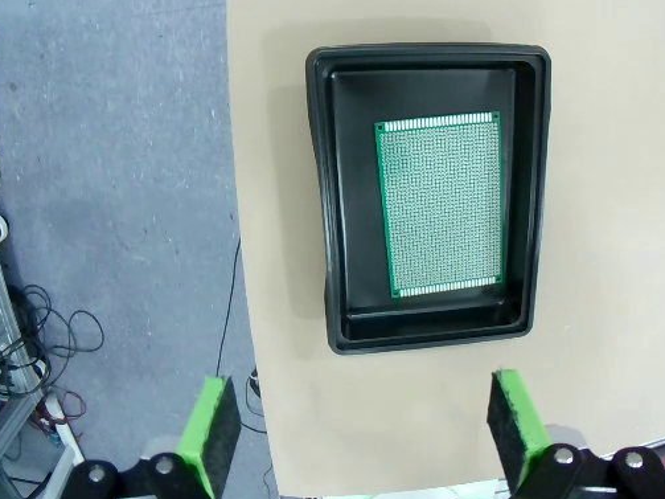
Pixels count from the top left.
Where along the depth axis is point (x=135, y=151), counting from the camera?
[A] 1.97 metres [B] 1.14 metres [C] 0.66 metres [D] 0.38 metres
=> [B] 1.14 metres
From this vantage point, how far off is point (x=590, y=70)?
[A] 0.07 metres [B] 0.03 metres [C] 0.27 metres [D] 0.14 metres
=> [C] 0.27 metres
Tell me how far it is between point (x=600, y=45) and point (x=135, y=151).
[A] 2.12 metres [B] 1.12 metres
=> [B] 1.12 metres
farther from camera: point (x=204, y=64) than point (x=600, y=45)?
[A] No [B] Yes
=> [B] Yes
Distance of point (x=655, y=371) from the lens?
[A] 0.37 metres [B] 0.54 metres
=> [A] 0.37 metres
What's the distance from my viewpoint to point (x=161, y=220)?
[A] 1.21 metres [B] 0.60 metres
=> [A] 1.21 metres
